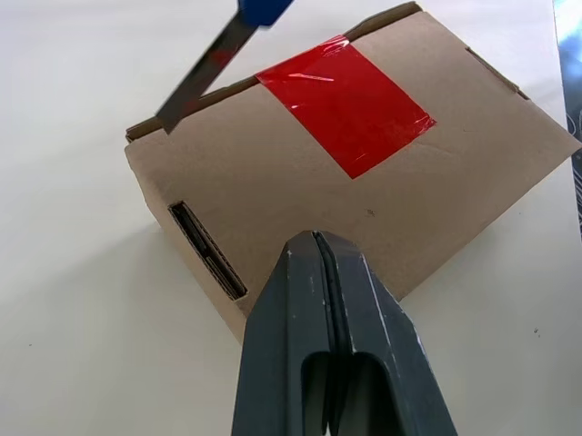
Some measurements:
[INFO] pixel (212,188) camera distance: 10.9 centimeters
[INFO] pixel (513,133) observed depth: 13.2 centimeters
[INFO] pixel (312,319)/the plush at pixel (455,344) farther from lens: Plush not found
